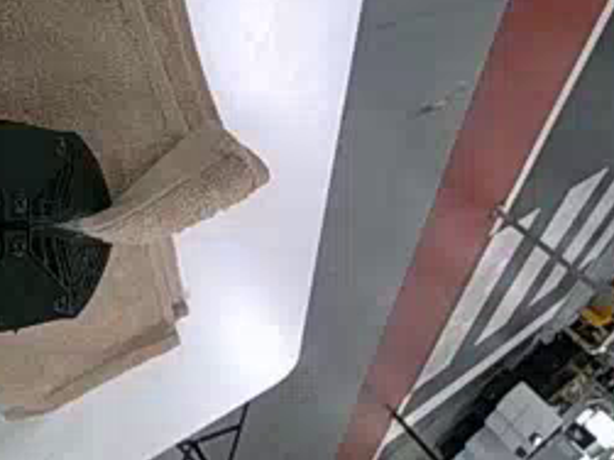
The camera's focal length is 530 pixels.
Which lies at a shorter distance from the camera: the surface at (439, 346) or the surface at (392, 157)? the surface at (392, 157)
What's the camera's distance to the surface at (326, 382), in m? around 3.50 m
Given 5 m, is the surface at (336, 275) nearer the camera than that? yes
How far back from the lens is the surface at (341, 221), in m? around 2.24 m
